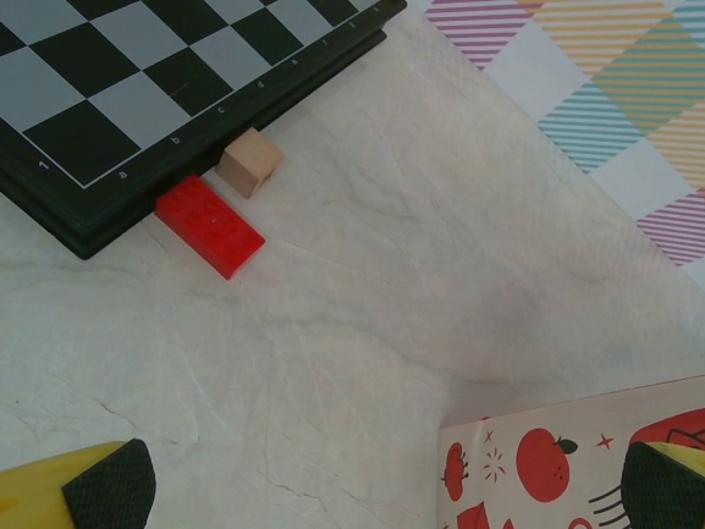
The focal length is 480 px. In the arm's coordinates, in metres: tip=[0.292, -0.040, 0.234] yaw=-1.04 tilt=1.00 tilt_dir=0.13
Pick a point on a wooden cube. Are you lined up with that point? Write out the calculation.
Wooden cube: pixel (251, 158)
Going straight down, the gripper lands at: (182, 494)
Error right in the picture ≈ 0.004 m
Error up in the picture ≈ 0.206 m
Picture right, in the arm's axes = (cos(yaw), sin(yaw)) = (cos(-1.04), sin(-1.04)) = (0.506, -0.862)
Picture up, in the arm's axes = (-sin(yaw), cos(yaw)) = (0.862, 0.506)
Move = error right × picture right + error up × picture up = 0.004 × (0.506, -0.862) + 0.206 × (0.862, 0.506) = (0.180, 0.101) m
Goal = tip + move = (0.292, -0.040) + (0.180, 0.101) = (0.472, 0.061) m
Length of the move = √(0.180² + 0.101²) = 0.206 m
Lined up (within 0.02 m)? 0.206 ≥ 0.02, so no
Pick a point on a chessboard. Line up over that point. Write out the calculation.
Chessboard: pixel (128, 89)
Going straight down, the gripper lands at: (182, 494)
Error right in the picture ≈ -0.074 m
Error up in the picture ≈ 0.220 m
Picture right, in the arm's axes = (cos(yaw), sin(yaw)) = (cos(-1.04), sin(-1.04)) = (0.506, -0.862)
Picture up, in the arm's axes = (-sin(yaw), cos(yaw)) = (0.862, 0.506)
Move = error right × picture right + error up × picture up = -0.074 × (0.506, -0.862) + 0.220 × (0.862, 0.506) = (0.152, 0.175) m
Goal = tip + move = (0.292, -0.040) + (0.152, 0.175) = (0.444, 0.135) m
Length of the move = √(0.152² + 0.175²) = 0.232 m
Lined up before moving (within 0.02 m)? 0.232 ≥ 0.02, so no
